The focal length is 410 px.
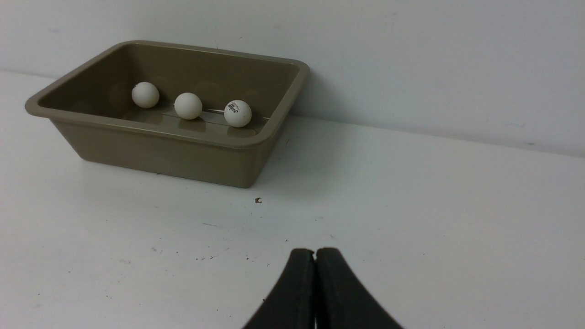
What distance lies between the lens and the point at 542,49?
20.38 inches

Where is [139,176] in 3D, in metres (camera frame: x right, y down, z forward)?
(-0.208, 0.006, 0.534)

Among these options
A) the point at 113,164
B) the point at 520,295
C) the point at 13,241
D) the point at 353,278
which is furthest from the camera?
the point at 113,164

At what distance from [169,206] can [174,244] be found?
0.205 feet

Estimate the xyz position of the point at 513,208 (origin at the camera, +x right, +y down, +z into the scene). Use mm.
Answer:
(253, 44, 497)

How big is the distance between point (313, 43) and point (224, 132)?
183 mm

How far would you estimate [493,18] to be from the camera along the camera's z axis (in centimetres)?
51.0

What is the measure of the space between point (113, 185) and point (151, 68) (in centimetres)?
22.7

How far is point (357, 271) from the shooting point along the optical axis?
41.8cm

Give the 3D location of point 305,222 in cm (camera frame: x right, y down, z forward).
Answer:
(0.4, 5.8, 47.1)

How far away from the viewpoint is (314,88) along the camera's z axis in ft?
2.08

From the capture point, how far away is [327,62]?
1.980 ft

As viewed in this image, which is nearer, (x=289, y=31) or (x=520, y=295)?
(x=520, y=295)

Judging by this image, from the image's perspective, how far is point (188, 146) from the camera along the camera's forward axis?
47.1cm

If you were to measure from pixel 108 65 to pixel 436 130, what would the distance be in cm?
49.5

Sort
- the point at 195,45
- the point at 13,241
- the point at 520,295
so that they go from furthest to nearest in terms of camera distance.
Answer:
1. the point at 195,45
2. the point at 13,241
3. the point at 520,295

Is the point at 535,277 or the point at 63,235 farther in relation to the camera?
the point at 63,235

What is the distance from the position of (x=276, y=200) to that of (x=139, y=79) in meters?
0.34

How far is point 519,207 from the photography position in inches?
19.64

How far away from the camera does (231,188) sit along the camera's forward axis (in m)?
0.52

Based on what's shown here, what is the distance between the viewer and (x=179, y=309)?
0.38 metres

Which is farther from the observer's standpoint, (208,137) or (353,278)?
(208,137)

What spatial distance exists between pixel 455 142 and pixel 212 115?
37.1cm
